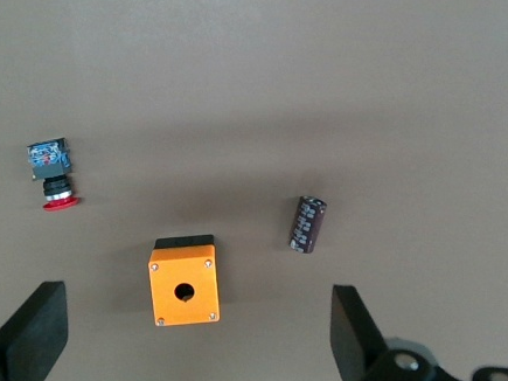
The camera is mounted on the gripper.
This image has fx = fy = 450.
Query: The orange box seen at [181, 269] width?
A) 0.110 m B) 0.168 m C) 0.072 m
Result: C)
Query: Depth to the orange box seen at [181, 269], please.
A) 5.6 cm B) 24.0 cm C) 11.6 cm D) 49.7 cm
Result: D)
